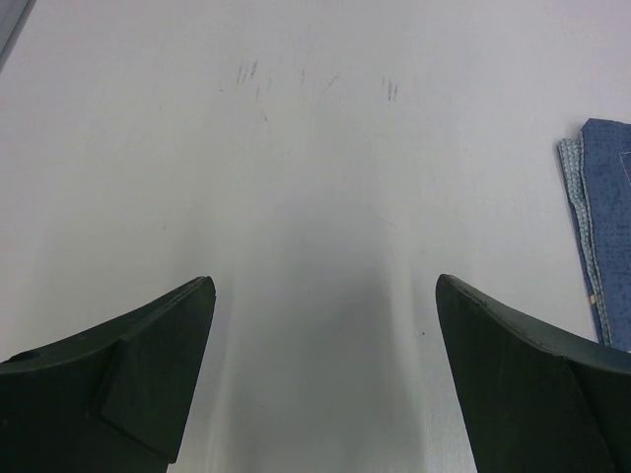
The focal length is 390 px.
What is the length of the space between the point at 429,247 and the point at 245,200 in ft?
0.33

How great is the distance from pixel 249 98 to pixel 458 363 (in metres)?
0.19

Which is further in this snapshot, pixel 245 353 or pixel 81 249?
pixel 81 249

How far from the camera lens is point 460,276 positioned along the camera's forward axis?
19.0cm

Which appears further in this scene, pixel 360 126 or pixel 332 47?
pixel 332 47

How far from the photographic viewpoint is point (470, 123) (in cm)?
22.5

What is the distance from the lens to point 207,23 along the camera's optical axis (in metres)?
0.26

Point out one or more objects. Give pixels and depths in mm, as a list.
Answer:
- dinner table [315, 148]: 221 mm

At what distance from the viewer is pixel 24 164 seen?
0.22 metres

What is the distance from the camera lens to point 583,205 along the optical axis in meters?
0.20

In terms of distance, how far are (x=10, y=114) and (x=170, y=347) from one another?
0.23 metres

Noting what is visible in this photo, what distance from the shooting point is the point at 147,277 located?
0.19 metres

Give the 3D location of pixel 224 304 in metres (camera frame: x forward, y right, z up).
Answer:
(0.188, -0.047, -0.033)

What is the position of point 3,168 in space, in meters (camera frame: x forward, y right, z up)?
(0.222, -0.185, 0.040)

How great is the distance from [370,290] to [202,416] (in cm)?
9.5

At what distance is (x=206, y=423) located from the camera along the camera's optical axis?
167 mm

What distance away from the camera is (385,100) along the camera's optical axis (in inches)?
9.20
